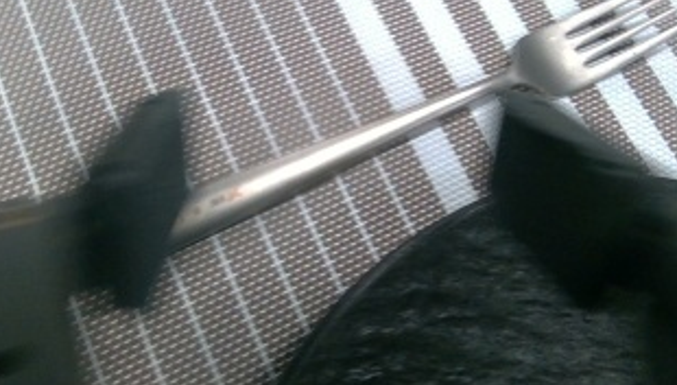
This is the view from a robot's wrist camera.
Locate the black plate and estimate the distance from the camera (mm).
(459, 342), 116 mm

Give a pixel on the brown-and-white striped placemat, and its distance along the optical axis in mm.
(68, 3), 130 mm

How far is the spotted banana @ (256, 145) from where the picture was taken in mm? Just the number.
Spotted banana not found.

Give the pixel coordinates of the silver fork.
(361, 143)

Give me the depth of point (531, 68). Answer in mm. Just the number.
153

